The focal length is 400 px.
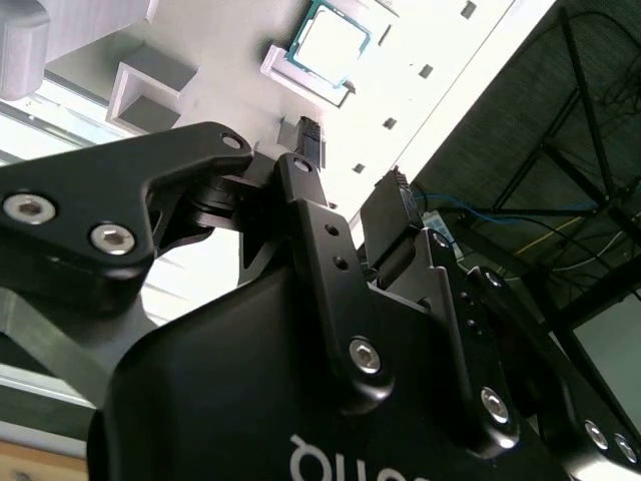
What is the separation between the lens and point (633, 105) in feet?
3.566

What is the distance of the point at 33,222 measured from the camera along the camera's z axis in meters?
0.061

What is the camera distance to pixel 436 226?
132.7cm

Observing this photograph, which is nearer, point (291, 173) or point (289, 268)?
point (289, 268)

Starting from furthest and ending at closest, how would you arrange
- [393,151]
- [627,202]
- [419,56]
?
[627,202] → [393,151] → [419,56]

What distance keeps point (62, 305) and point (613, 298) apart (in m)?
1.302

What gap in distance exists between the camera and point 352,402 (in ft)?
0.211

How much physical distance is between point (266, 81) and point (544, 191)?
123.2 cm

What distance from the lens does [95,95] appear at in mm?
263

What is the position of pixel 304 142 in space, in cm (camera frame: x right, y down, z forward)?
(-0.5, -3.4, 14.0)

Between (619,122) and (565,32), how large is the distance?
35.3cm

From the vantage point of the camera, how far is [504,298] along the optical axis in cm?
11.8

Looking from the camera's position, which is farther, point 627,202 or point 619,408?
point 627,202

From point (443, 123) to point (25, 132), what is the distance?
294 mm

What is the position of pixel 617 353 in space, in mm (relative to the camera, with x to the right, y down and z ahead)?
(800, 305, 1048)

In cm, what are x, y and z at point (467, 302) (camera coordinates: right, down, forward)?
(3.8, 1.6, 10.1)

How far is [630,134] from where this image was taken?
113.6cm

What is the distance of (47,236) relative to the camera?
0.061 meters

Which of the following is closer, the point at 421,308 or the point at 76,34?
the point at 421,308

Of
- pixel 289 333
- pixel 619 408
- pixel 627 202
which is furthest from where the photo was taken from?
pixel 627 202

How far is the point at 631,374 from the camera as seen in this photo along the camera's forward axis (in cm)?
100.7

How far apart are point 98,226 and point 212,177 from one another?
0.041 m

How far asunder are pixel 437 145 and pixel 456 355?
0.739 feet
